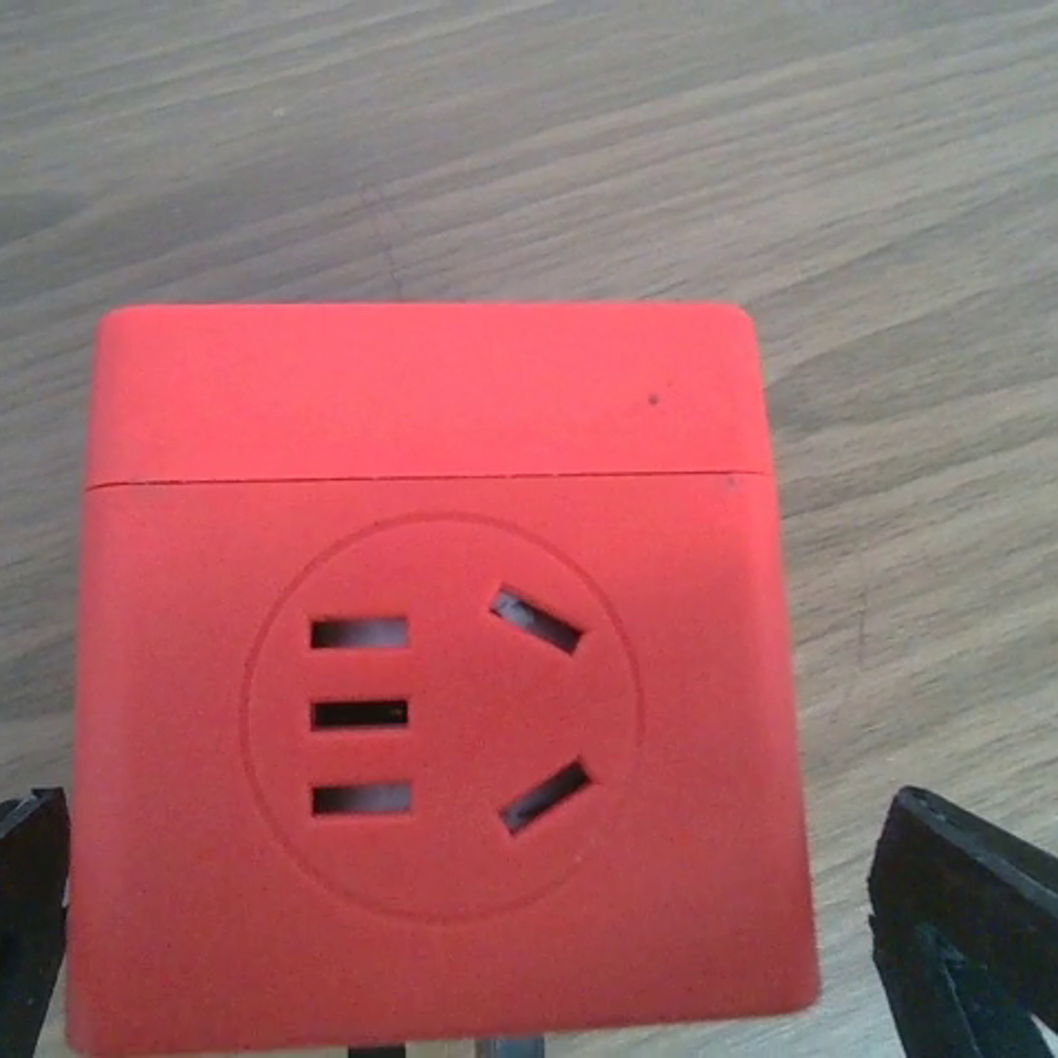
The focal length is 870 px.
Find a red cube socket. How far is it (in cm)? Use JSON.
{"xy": [441, 770], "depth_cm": 6.6}
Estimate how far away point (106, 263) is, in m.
0.133
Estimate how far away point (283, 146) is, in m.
0.138
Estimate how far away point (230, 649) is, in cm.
6.7
